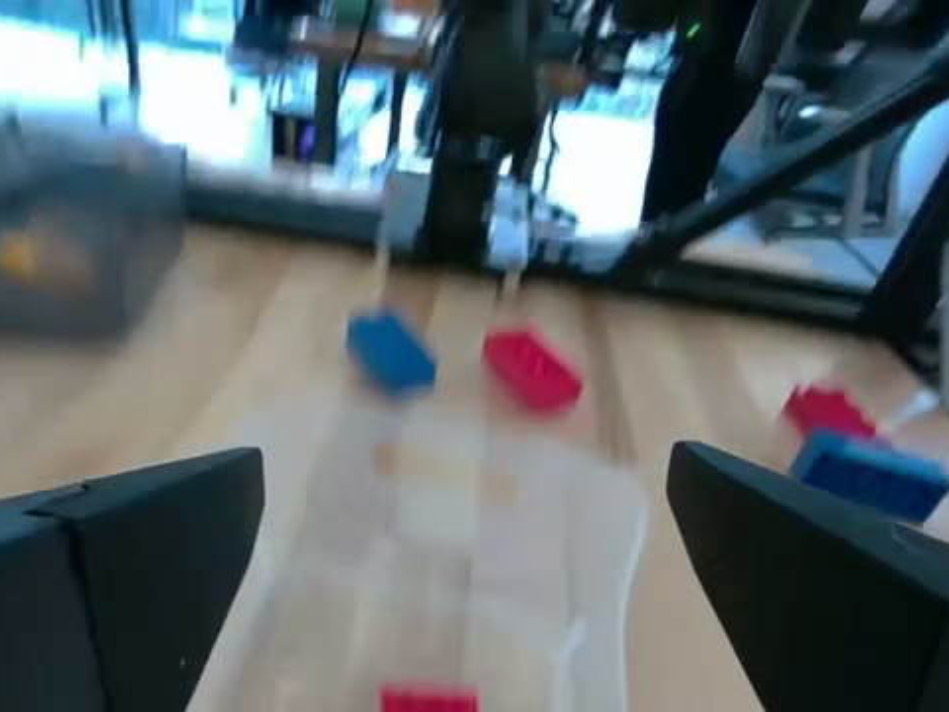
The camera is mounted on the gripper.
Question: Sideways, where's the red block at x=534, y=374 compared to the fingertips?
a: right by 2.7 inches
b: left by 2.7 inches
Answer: a

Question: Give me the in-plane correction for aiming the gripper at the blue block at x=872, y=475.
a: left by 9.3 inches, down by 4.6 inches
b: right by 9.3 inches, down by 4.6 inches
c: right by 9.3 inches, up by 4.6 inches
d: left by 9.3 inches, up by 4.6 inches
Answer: b

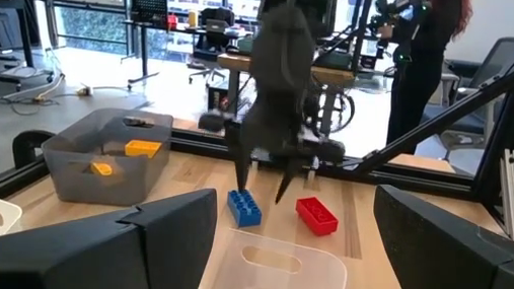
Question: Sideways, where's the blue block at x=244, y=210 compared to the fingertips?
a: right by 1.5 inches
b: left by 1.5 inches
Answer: b

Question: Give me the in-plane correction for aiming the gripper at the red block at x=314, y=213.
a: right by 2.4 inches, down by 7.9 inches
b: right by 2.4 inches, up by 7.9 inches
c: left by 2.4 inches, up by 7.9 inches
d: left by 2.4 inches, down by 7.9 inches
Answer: a

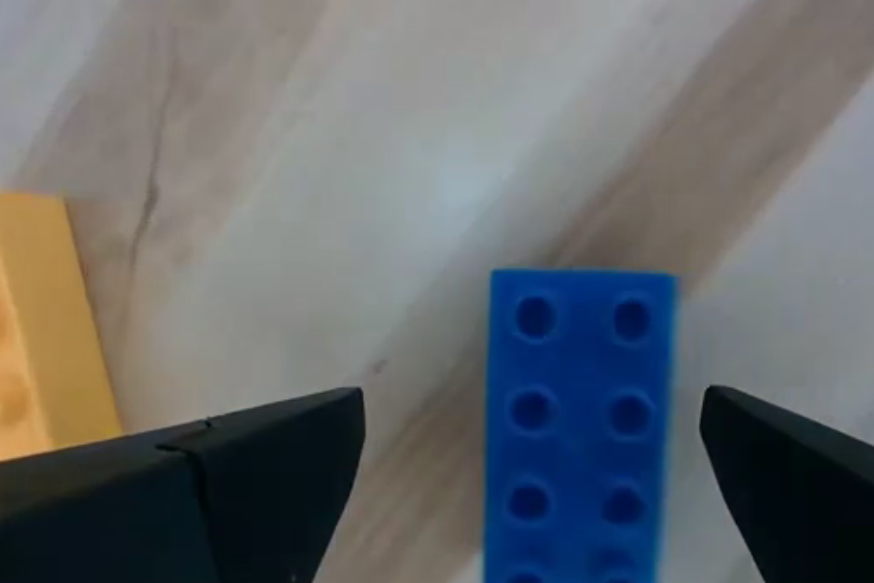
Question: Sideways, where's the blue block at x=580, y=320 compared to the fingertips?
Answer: right by 0.3 inches

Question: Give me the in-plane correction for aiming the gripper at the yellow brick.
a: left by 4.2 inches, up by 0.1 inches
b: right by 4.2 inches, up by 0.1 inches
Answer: a

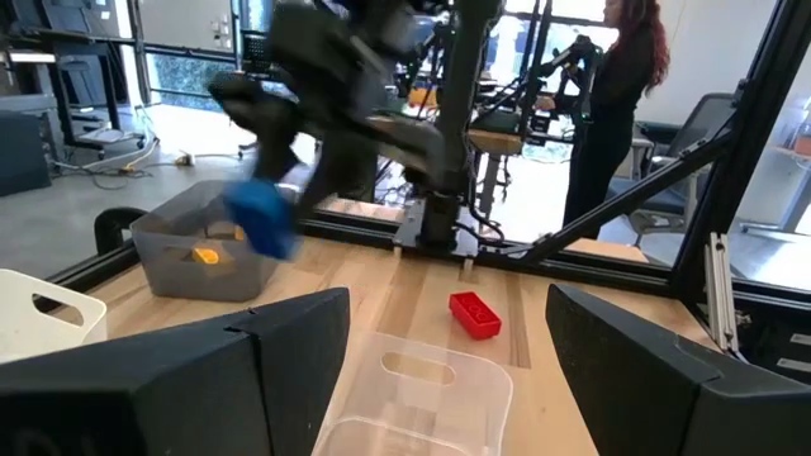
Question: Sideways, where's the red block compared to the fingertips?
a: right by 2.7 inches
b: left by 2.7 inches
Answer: a

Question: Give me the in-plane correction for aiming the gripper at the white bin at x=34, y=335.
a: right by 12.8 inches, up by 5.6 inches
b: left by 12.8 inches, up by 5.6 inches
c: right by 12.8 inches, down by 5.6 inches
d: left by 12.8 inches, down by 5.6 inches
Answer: d

